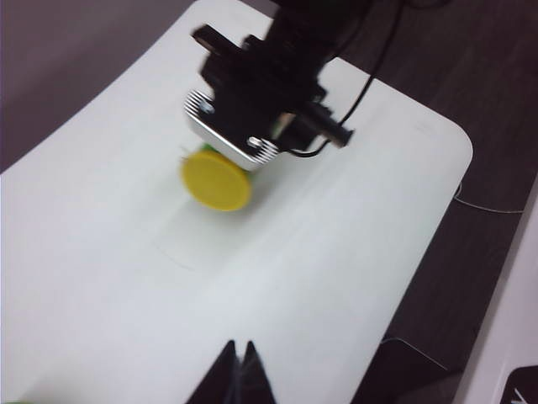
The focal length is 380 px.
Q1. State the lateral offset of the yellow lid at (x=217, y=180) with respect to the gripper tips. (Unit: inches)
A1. 1.8 inches left

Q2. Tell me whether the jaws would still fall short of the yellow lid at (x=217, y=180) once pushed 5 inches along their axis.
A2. Yes

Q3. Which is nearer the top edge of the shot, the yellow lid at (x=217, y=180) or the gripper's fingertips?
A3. The yellow lid at (x=217, y=180)

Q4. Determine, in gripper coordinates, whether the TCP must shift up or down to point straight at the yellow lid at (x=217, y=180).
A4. Down

